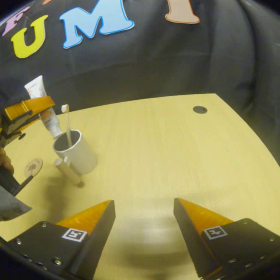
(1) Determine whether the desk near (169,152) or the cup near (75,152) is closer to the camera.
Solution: the cup
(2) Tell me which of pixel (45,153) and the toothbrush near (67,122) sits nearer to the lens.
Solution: the toothbrush near (67,122)
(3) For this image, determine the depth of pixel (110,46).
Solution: approx. 442 mm
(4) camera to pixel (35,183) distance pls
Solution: approx. 309 mm
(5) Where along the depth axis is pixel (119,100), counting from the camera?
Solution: approx. 628 mm
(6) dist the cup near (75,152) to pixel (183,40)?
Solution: approx. 608 mm
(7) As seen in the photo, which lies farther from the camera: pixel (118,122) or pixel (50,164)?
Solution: pixel (118,122)
